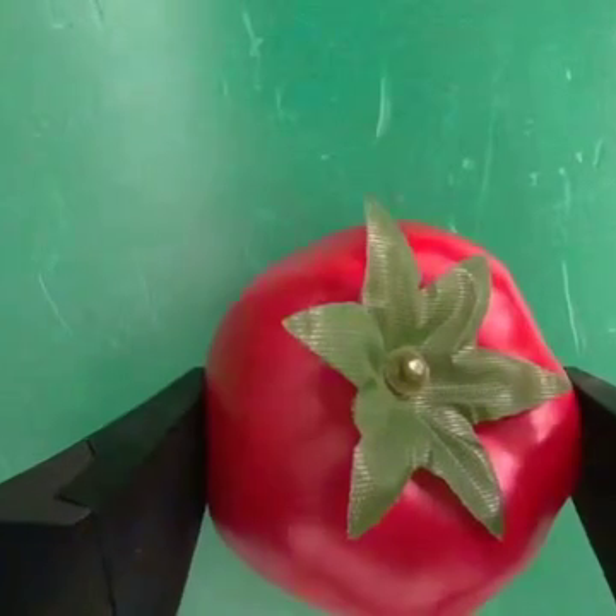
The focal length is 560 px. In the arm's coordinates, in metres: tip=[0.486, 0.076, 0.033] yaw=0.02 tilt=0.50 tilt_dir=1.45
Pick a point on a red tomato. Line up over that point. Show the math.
Red tomato: at (392, 420)
Going straight down, the gripper lands at: (401, 399)
Offset right in the picture ≈ -0.007 m
Offset up in the picture ≈ -0.002 m
Picture right, in the arm's axes = (cos(yaw), sin(yaw)) = (cos(0.02), sin(0.02)) = (1.000, 0.020)
Picture up, in the arm's axes = (-sin(yaw), cos(yaw)) = (-0.020, 1.000)
Move = offset right · picture right + offset up · picture up = -0.007 · (1.000, 0.020) + (-0.002) · (-0.020, 1.000) = (-0.007, -0.002) m
New position = tip + move = (0.486, 0.076) + (-0.007, -0.002) = (0.479, 0.074) m
Length of the move = √((-0.007)² + (-0.002)²) = 0.007 m
Lined up before the move (within 0.02 m)? 0.007 < 0.02, so yes
